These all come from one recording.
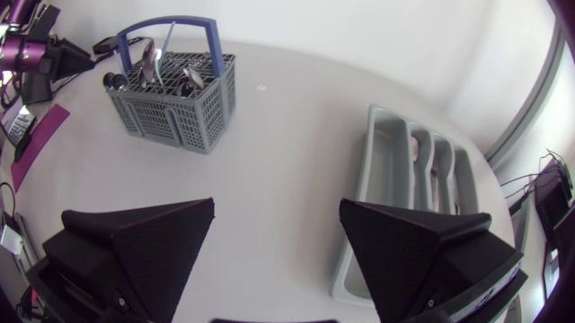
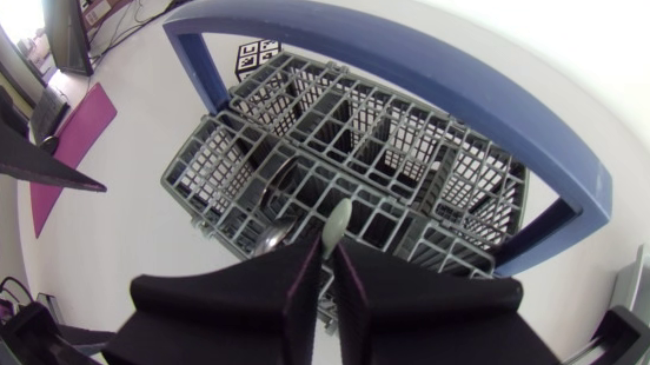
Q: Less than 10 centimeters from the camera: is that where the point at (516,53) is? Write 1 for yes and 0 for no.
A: 0
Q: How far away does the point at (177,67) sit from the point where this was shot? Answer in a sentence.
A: The distance from the camera to the point at (177,67) is 42.0 centimeters.
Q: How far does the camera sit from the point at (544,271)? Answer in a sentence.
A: The point at (544,271) lies at roughly 20.7 centimeters from the camera.
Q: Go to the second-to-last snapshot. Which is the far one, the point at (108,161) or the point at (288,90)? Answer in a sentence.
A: Measured from the camera, the farther of the point at (108,161) and the point at (288,90) is the point at (288,90).
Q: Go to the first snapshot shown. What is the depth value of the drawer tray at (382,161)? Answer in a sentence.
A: The range from the camera to the drawer tray at (382,161) is 36.0 centimeters.
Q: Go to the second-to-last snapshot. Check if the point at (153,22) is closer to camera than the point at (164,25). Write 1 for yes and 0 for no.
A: 1
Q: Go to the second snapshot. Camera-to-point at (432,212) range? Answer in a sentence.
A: The distance from the camera to the point at (432,212) is 13.5 centimeters.
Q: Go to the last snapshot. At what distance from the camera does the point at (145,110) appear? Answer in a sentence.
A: The range from the camera to the point at (145,110) is 38.1 centimeters.
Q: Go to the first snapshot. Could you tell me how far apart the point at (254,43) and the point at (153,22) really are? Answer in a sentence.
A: The vector from the point at (254,43) to the point at (153,22) has a length of 51.0 centimeters.
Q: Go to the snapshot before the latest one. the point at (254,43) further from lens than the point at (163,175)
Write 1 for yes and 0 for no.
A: 1
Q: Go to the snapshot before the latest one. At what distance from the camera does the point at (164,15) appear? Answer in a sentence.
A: The range from the camera to the point at (164,15) is 64.8 centimeters.
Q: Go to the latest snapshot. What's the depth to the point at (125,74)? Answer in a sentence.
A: Relative to the camera, the point at (125,74) sits at a depth of 45.4 centimeters.
